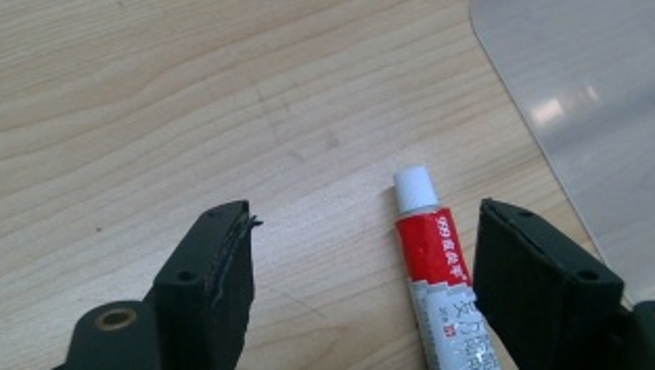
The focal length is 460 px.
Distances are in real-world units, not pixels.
(1) What is the Euclidean distance between pixel [97, 70] and pixel [137, 136]?
Solution: 3.7 cm
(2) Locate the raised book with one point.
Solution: I'd need a view that shows the raised book, and this one doesn't.
(3) From where the camera sits, does the tube lie nearer than pixel [436, 139]? Return a boolean.
Solution: true
(4) From this vantage point, how far off is pixel [350, 304]?
Solution: 17.4 cm
